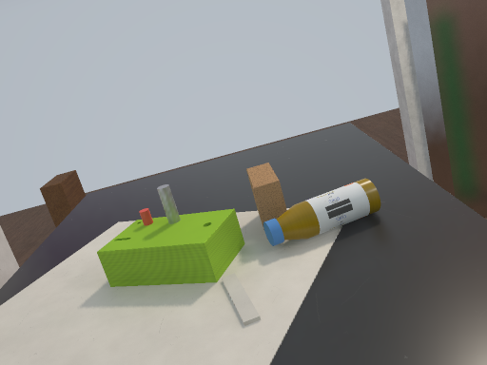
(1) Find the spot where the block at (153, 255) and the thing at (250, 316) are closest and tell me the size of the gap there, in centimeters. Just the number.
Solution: 0.6
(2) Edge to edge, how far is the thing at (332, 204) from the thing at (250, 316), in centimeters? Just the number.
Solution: 5.8
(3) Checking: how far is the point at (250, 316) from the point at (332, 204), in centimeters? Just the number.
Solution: 18.1
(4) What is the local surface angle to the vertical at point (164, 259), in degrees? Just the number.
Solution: 0
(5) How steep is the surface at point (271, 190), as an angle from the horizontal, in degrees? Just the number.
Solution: 90
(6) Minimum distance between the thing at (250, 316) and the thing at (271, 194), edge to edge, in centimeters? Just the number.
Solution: 8.3
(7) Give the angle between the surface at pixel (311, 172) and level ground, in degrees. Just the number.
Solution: 0
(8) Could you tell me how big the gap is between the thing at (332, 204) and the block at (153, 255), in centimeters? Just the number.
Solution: 3.7
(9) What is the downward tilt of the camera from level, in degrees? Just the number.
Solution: 17
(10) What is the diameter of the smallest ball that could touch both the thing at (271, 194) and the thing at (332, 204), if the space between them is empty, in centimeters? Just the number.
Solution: 0.5
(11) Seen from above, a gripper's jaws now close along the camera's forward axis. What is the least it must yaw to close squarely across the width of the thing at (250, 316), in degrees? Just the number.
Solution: 75
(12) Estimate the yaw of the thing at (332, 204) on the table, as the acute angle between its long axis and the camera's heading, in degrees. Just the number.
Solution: 77
